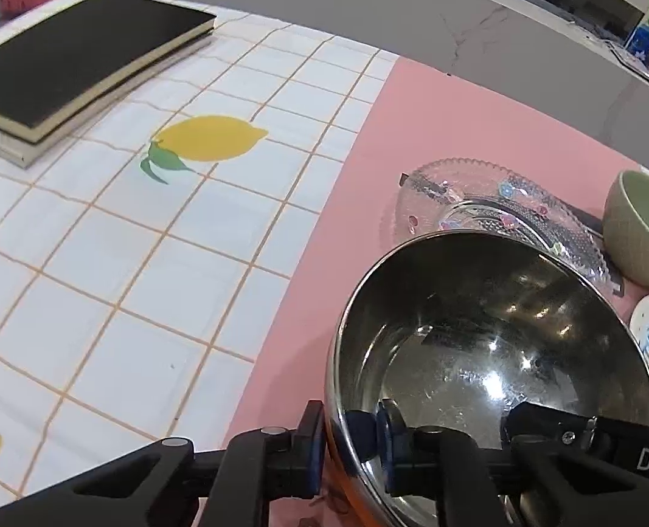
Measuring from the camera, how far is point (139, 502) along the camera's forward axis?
6.5 cm

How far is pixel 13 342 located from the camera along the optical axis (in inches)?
6.87

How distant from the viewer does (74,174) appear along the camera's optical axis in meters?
0.244

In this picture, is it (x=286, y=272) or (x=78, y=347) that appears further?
(x=286, y=272)

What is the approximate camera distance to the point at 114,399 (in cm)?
17.1

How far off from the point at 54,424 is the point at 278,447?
0.121 metres

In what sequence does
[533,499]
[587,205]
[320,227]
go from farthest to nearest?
1. [587,205]
2. [320,227]
3. [533,499]

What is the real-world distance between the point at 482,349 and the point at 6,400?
8.29 inches

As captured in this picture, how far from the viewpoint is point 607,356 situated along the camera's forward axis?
16.0 centimetres

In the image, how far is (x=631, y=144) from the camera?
125.6 centimetres

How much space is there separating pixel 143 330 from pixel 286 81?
23.8 centimetres

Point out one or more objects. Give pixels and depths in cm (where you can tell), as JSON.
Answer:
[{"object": "steel bowl", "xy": [487, 348], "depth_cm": 18.3}, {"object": "large glass plate", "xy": [477, 206]}]

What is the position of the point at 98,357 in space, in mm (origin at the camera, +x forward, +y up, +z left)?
(181, -39, 101)

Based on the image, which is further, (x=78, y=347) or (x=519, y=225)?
(x=519, y=225)

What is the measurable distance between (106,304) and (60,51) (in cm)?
23.6

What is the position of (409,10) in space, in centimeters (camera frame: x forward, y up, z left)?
(120.0, 76.8, -23.8)

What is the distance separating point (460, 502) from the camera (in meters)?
0.067

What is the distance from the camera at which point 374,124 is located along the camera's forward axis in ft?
1.084
